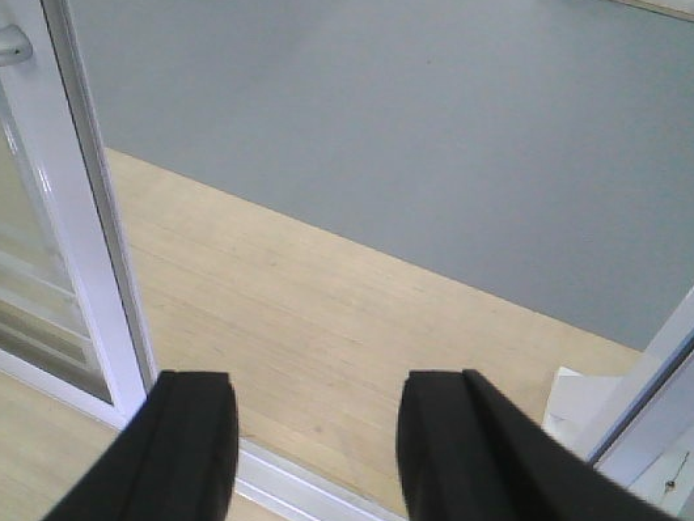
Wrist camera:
| measured depth of the door at [85, 199] | 2.2 feet. |
| the surface at [654, 178] depth (from camera) | 5.7 feet. |
| Euclidean distance the surface at [329, 139] to the door at [85, 199] | 3.7 feet. |
| measured depth of the surface at [12, 389] | 3.7 feet. |
| the surface at [101, 193] to the surface at [12, 389] straight line | 2.2 feet. |
| the surface at [341, 168] depth (from camera) | 5.4 feet. |
| camera distance the surface at [329, 139] minus the surface at [549, 338] | 1.3 feet. |
| depth of the surface at [101, 193] | 2.1 feet. |
